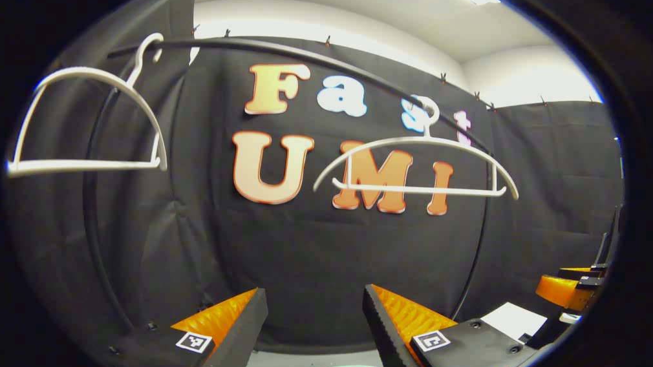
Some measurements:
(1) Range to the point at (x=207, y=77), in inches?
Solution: roughly 29 in
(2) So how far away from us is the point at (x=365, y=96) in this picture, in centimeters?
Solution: roughly 86 cm
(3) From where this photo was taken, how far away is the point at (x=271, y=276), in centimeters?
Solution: roughly 80 cm
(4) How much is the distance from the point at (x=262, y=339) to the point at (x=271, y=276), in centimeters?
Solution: roughly 53 cm
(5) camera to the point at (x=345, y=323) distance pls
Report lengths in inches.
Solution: roughly 33 in
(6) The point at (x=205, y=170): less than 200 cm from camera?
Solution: yep
